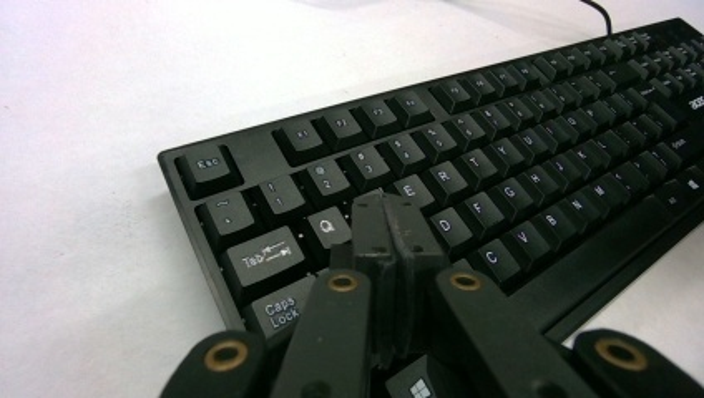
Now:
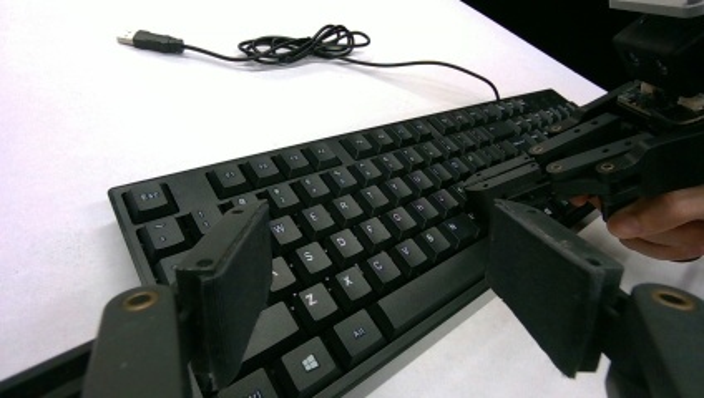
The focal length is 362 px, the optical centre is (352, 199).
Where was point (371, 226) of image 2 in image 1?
[478, 204]
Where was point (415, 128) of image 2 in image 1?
[520, 72]
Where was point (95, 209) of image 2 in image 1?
[143, 176]
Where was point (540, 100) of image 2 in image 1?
[667, 33]
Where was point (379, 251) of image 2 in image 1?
[491, 237]
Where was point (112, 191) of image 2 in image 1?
[162, 155]
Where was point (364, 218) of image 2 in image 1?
[469, 192]
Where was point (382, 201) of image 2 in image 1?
[489, 170]
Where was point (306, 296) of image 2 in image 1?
hidden
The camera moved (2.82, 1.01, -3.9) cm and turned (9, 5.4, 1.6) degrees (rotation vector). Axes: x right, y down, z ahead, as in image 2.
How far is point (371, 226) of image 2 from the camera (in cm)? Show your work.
Same point in image 1: (478, 204)
Lens distortion: small
Corrected for the turn = (478, 204) rotated by (-9, -5.4, -1.6) degrees = (443, 258)
Disparity in x = 443 - 371 = 72 px
Pixels from centre = 443 - 352 = 91 px
Depth = (focal length · move right - pixels from centre · move ahead) / disparity = (362 · 2.82 - 91 · (-3.9)) / 72 = (1020.84 - (-354.9)) / 72 = 1375.74 / 72 = 19.1 cm
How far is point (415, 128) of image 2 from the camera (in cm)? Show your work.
Same point in image 1: (520, 72)
Lens distortion: small
Corrected for the turn = (520, 72) rotated by (-9, -5.4, -1.6) degrees = (472, 133)
Disparity in x = 472 - 415 = 57 px
Pixels from centre = 472 - 352 = 120 px
Depth = (focal length · move right - pixels from centre · move ahead) / disparity = (362 · 2.82 - 120 · (-3.9)) / 57 = (1020.84 - (-468)) / 57 = 1488.84 / 57 = 26.1 cm
